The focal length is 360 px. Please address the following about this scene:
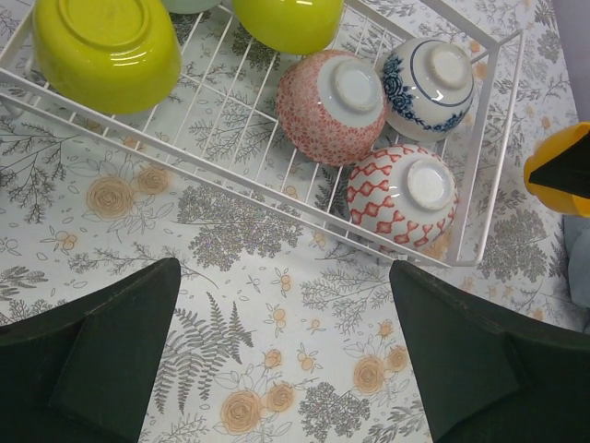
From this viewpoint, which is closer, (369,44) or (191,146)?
(191,146)

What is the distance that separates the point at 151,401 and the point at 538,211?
1.882 ft

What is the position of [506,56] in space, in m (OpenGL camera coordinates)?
(0.341, 0.261, -0.556)

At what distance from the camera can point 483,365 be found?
0.08 meters

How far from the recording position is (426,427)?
421 mm

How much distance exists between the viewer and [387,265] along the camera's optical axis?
42.8cm

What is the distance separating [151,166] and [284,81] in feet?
0.49

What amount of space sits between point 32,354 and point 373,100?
1.040 ft

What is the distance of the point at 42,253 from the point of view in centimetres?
30.5

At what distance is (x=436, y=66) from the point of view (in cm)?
35.4

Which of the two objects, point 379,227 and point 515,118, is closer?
point 379,227

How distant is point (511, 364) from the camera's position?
7.0 cm

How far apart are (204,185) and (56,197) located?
0.424 ft

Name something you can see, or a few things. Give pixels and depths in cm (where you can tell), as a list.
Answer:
- red-diamond patterned bowl [403,196]: 32.7 cm
- blue-and-white flowered bowl [429,88]: 35.9 cm
- pink-speckled bowl [330,106]: 31.7 cm
- white wire dish rack [501,138]
- lime-yellow bowl [106,51]: 25.5 cm

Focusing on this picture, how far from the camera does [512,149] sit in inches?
21.03

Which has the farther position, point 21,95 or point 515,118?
point 515,118

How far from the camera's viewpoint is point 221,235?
0.36 m

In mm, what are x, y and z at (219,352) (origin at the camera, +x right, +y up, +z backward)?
(-65, -122, -348)
